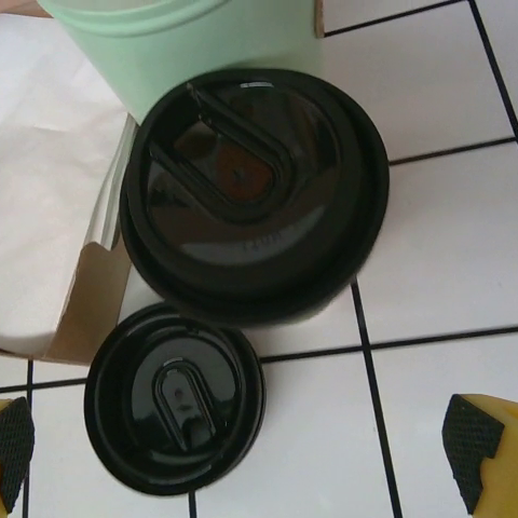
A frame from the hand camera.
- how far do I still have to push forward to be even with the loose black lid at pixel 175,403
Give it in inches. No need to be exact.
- Around 4 in.
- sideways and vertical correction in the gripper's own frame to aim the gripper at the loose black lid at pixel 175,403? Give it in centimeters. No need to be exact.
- Left by 3 cm / down by 9 cm.
